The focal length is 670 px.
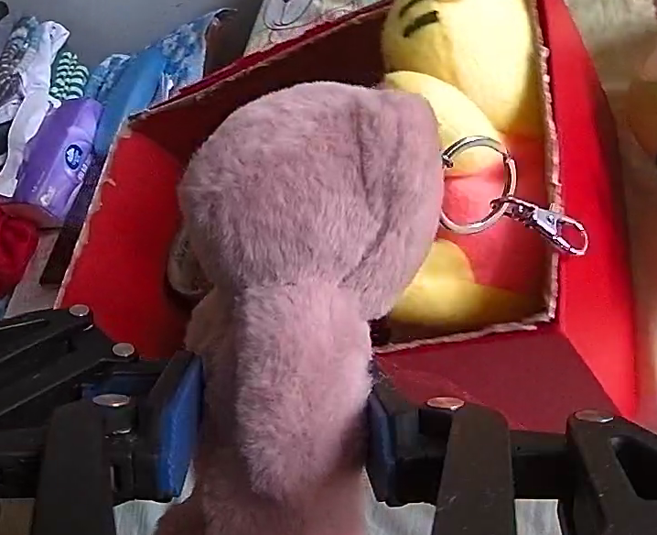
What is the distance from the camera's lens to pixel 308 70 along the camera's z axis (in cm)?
37.4

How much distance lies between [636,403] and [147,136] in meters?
0.347

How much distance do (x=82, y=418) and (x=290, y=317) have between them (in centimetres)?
4.4

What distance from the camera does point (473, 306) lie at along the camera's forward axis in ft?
0.758

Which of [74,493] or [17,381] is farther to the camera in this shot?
[17,381]

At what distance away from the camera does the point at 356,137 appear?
0.428ft

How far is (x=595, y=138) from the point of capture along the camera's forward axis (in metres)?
0.295

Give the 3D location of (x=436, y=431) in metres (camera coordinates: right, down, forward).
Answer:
(0.016, 0.024, 0.097)

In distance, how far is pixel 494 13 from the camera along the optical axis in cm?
25.3

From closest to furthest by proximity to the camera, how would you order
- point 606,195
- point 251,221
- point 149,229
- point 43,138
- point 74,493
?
1. point 74,493
2. point 251,221
3. point 606,195
4. point 149,229
5. point 43,138

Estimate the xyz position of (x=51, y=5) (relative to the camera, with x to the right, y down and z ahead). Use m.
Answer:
(-0.421, -0.397, 0.924)

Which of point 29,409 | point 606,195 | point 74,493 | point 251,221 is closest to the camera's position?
point 74,493

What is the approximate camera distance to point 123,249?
1.394ft

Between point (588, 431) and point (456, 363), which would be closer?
point (588, 431)

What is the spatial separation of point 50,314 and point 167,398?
0.399 ft

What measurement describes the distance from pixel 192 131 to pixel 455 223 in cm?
25.2

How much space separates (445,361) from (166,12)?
0.830 meters

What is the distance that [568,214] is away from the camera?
222mm

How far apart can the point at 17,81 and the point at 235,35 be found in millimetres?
291

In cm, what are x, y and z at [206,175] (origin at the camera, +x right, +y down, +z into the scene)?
(-2.4, -1.8, 13.1)

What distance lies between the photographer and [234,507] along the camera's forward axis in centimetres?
11.7

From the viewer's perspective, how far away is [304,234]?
0.127 metres

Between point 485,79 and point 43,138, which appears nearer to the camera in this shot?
point 485,79
